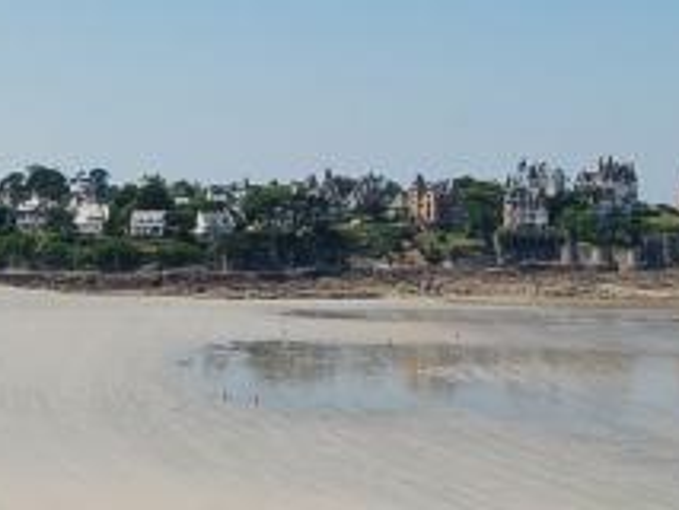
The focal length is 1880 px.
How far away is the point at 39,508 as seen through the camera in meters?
40.9

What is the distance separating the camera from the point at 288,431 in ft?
178

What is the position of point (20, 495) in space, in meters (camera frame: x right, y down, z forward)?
(-7.23, 5.46, 42.54)

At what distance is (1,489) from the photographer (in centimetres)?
4328

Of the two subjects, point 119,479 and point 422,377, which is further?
point 422,377

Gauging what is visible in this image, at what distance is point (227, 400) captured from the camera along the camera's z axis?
62.4 meters

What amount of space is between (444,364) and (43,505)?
3620 cm

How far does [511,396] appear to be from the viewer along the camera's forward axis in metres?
63.7

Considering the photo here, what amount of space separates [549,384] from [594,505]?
84.0 feet

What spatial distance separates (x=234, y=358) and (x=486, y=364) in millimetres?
10745

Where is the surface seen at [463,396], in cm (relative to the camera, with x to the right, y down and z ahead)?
(421, 480, 6372)

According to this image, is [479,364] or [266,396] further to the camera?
[479,364]

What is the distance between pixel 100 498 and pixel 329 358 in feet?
123

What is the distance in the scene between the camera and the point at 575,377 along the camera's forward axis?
70556mm

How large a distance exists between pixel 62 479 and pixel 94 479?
757mm

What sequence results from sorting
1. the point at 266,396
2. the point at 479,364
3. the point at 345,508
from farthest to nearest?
the point at 479,364 > the point at 266,396 > the point at 345,508

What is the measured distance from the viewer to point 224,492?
43313mm

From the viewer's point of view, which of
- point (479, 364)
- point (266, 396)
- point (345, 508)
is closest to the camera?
point (345, 508)

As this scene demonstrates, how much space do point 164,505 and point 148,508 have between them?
0.56m

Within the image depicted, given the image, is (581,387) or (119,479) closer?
(119,479)

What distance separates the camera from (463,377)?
70315 mm

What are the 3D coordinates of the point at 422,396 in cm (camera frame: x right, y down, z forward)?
(280, 480, 6360)

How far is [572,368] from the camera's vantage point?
245 feet
